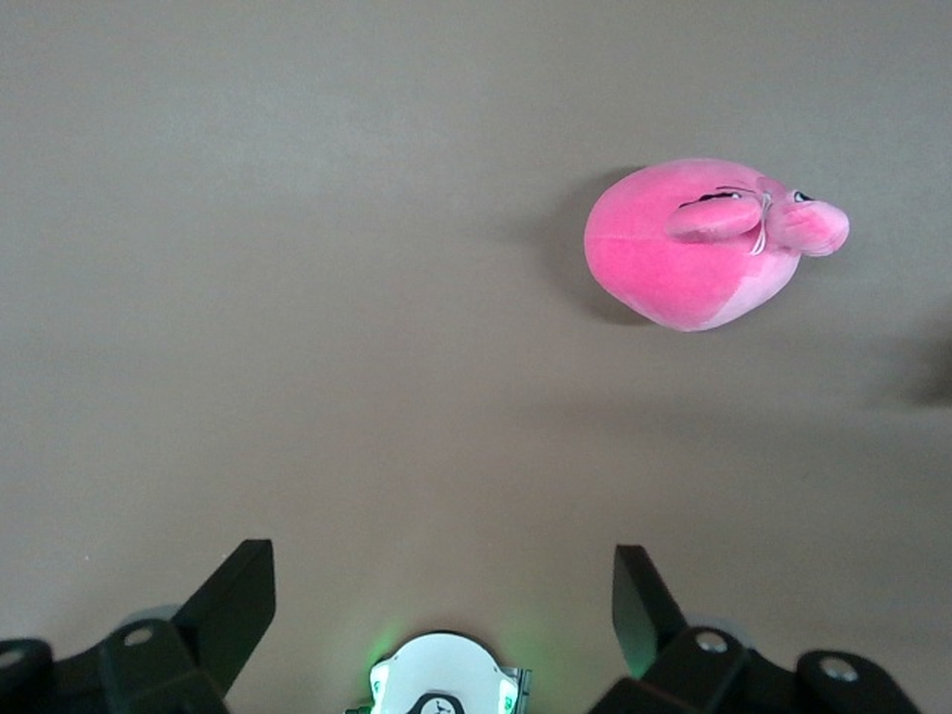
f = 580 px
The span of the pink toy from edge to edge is 17 cm.
